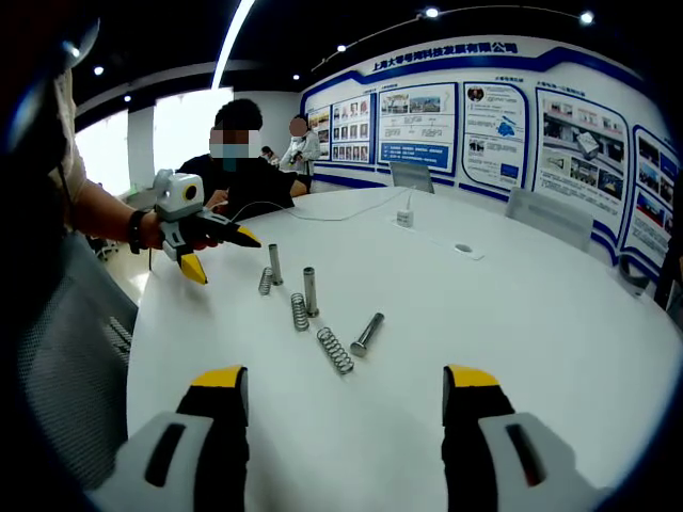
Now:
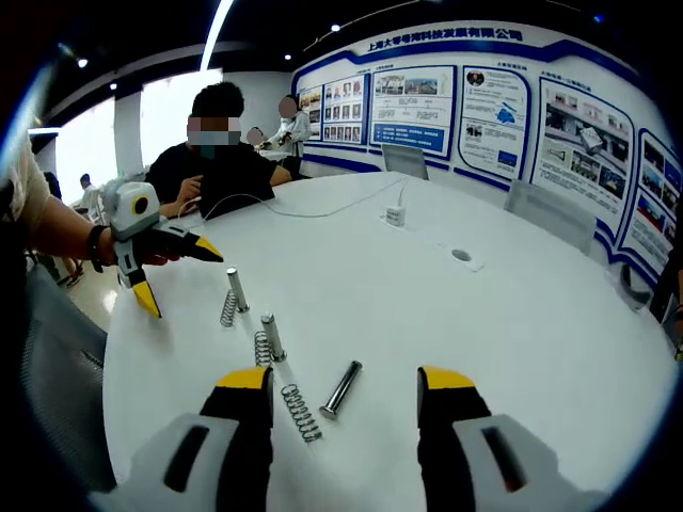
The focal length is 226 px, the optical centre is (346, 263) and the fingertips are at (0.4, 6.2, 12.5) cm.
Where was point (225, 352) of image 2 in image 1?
[264, 314]
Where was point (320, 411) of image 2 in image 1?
[352, 348]
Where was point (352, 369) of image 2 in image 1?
[377, 317]
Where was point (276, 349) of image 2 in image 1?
[312, 307]
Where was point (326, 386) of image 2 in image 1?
[355, 333]
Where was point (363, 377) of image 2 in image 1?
[385, 328]
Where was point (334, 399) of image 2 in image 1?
[365, 335]
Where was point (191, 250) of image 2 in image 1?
[232, 236]
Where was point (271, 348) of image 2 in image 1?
[307, 307]
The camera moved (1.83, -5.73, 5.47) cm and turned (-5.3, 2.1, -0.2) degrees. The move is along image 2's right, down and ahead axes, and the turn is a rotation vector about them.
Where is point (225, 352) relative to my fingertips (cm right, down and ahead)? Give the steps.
Match in image 1: (264, 314)
Lens distortion: too large to triangulate
Depth by eye ≈ 19.7 cm
Right of the camera ≈ -12.5 cm
Down from the camera ≈ 9.3 cm
From the fingertips = (right, down, depth) − fingertips = (-12.5, 9.3, 19.7) − (0.4, 6.2, 12.5) = (-12.9, 3.1, 7.2) cm
Between the fingers? no
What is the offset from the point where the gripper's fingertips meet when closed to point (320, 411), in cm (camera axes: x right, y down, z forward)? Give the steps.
Match in image 1: (352, 348)
Lens distortion: too large to triangulate
Depth by eye ≈ 15.1 cm
Right of the camera ≈ -2.0 cm
Down from the camera ≈ 11.8 cm
From the fingertips = (right, down, depth) − fingertips = (-2.0, 11.8, 15.1) − (0.4, 6.2, 12.5) = (-2.4, 5.6, 2.6) cm
Between the fingers? no
